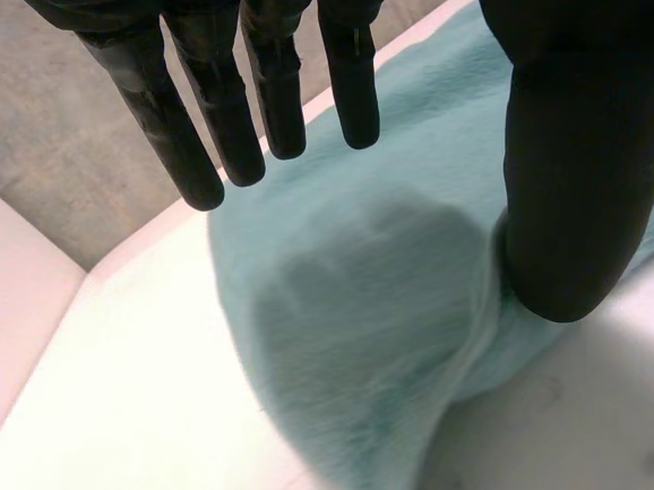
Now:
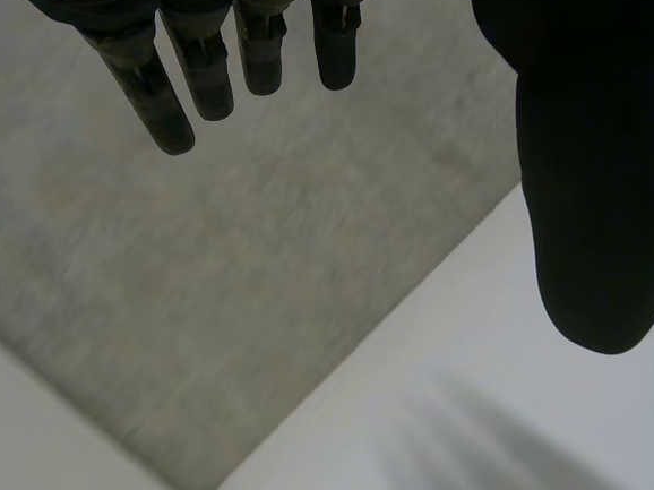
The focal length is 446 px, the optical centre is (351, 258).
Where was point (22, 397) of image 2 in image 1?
out of view
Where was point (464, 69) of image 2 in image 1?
out of view
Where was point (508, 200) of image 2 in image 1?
[447, 4]
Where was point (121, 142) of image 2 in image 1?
out of view
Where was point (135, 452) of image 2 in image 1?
[16, 204]
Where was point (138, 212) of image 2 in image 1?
out of view
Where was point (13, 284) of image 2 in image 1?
out of view
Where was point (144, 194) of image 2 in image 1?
out of view
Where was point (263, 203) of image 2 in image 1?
out of view
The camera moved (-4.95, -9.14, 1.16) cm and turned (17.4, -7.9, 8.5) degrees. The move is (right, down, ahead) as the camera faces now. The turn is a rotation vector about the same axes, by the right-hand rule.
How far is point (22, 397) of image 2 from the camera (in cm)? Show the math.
In image 1: out of view, so can't triangulate
Depth ~ 49.7 cm
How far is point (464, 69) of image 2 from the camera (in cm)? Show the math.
In image 1: out of view, so can't triangulate
Depth ~ 64.5 cm
